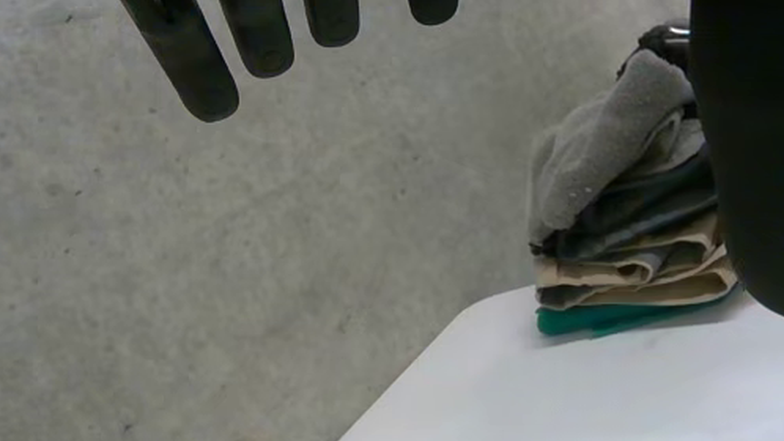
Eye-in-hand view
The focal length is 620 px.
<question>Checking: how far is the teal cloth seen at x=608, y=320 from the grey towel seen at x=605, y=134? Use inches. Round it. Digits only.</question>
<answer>8</answer>
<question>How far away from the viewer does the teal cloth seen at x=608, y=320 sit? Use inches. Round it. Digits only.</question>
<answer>25</answer>
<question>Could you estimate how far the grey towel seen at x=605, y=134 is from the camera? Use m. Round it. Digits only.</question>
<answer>0.53</answer>
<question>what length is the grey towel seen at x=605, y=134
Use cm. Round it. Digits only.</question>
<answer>20</answer>
